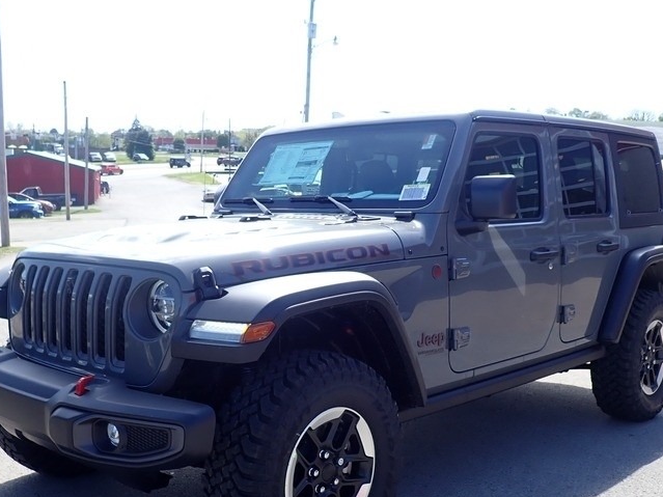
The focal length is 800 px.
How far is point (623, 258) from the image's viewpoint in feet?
17.0

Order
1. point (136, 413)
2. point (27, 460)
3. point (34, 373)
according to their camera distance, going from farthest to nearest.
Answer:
point (27, 460), point (34, 373), point (136, 413)

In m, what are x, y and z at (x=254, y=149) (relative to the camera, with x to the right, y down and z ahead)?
(-0.49, -0.62, 5.06)

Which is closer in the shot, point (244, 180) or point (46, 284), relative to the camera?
point (46, 284)

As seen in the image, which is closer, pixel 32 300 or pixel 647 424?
pixel 32 300

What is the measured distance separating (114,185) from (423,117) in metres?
74.2

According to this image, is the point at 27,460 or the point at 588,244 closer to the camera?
the point at 27,460

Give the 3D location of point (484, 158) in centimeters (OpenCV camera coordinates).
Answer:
(78, -46, 417)

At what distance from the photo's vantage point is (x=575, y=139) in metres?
4.90

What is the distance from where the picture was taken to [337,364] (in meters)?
3.15

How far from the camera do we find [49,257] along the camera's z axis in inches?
137

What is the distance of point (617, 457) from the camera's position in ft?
15.6

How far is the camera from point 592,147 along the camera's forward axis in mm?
5065

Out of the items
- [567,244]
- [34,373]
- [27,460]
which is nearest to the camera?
[34,373]

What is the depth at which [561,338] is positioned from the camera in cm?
468

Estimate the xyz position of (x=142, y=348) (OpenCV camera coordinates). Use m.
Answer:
(-0.71, 0.38, 2.97)

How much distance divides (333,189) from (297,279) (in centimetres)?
127

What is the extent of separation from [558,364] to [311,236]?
1995 millimetres

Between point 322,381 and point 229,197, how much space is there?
2.03 meters

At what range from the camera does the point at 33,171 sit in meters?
57.4

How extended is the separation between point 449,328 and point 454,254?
1.16 feet

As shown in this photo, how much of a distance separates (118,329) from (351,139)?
186cm

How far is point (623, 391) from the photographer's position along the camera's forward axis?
17.0 ft
